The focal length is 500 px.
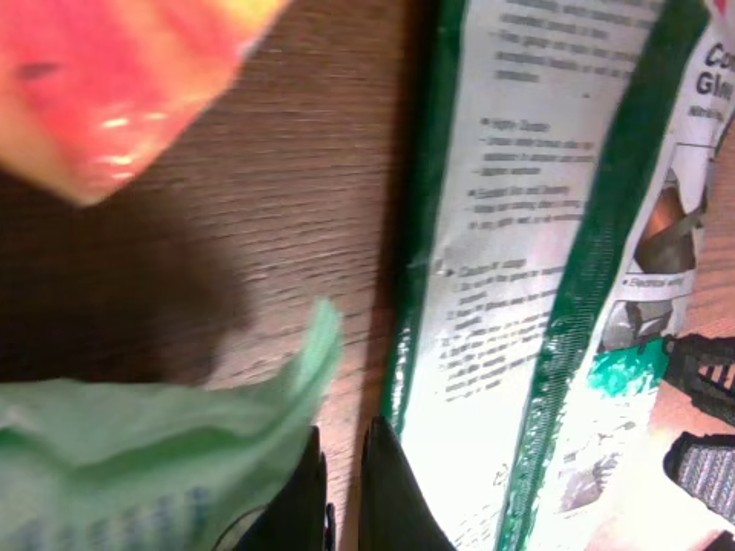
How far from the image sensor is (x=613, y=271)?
0.15 meters

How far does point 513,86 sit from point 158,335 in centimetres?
8.7

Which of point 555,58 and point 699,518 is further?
point 699,518

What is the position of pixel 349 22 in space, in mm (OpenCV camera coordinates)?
(-3, -48, 94)

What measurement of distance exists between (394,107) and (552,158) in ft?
0.13

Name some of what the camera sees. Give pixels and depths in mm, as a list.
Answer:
- blurred orange-red pack [71, 77]: 46 mm
- pale green pouch [71, 452]: 83 mm

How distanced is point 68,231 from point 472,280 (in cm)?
8.5

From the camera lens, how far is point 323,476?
73 mm

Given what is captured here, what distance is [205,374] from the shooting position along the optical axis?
0.10 metres

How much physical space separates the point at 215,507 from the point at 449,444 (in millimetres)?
64

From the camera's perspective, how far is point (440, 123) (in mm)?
100

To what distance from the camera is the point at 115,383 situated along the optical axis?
0.290 ft

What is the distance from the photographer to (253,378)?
4.23 inches

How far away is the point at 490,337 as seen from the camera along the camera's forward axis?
5.17 inches

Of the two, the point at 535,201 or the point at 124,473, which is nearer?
the point at 124,473

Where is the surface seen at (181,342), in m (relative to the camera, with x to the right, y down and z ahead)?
(-0.036, 0.013, 0.095)

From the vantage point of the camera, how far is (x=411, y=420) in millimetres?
125

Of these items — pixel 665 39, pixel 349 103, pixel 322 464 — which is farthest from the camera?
pixel 665 39
